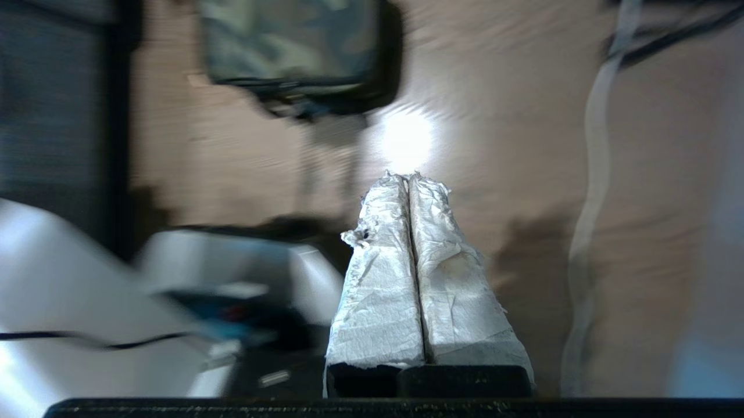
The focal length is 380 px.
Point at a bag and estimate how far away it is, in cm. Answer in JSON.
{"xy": [291, 40], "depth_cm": 60.4}
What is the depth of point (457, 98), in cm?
72.3
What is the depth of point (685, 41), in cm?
62.8
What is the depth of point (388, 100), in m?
0.750
